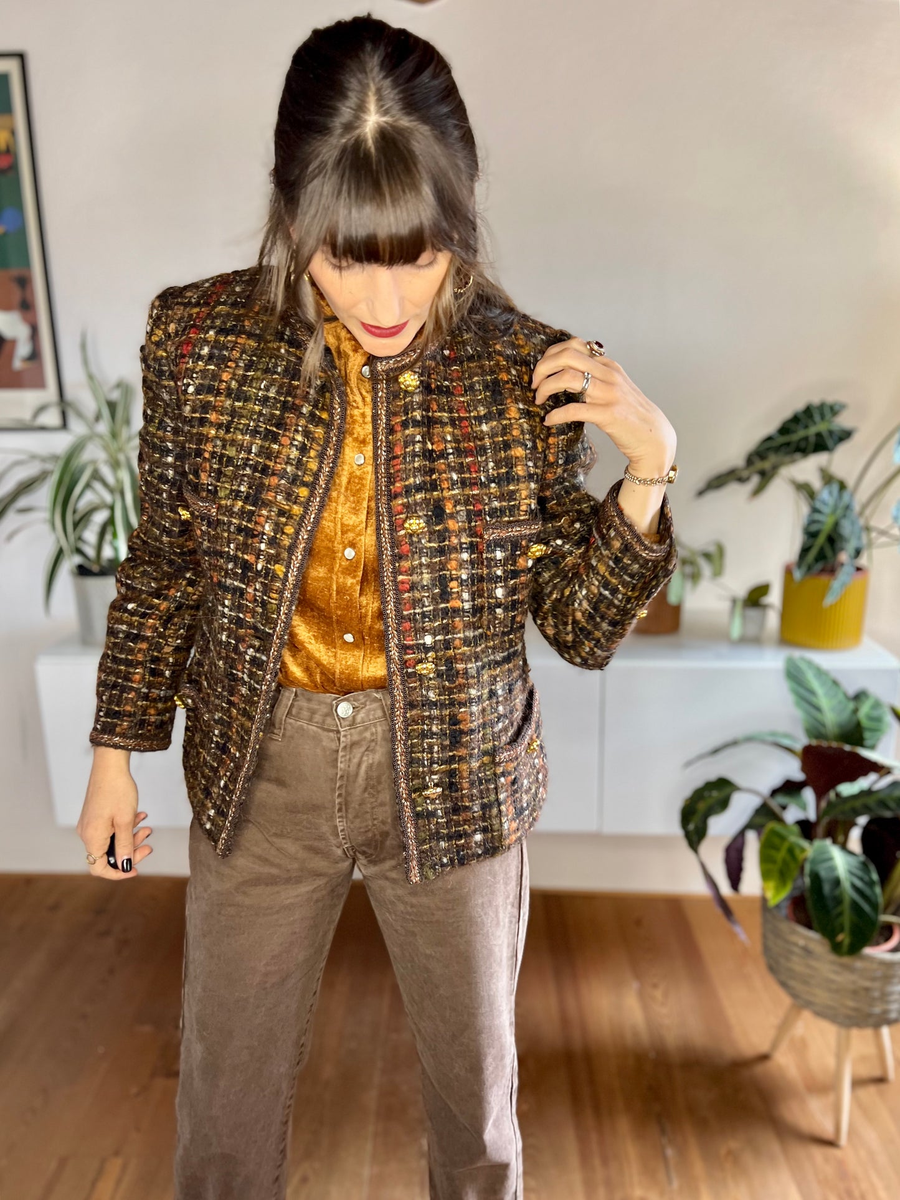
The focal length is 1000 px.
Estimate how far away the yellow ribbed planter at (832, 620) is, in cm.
222.5
